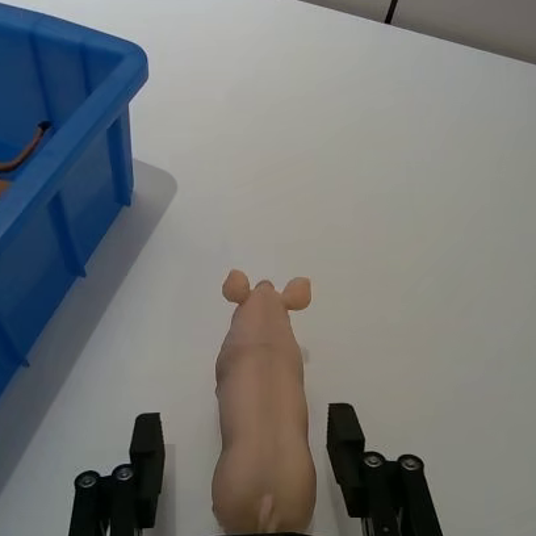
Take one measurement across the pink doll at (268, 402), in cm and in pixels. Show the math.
Actual size ≈ 2.7 cm
Edges: (218, 402), (306, 402)
Size in pixels = 306 − 218 = 88 px
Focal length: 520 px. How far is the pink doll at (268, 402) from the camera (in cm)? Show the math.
Distance from the camera = focal length × actual size ÷ size in pixels = 520 × 2.7 ÷ 88 = 16.0 cm
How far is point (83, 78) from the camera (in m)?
0.223
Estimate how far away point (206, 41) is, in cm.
35.4
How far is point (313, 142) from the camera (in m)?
0.302
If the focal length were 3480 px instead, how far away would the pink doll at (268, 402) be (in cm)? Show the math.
Distance from the camera = focal length × actual size ÷ size in pixels = 3480 × 2.7 ÷ 88 = 106.8 cm
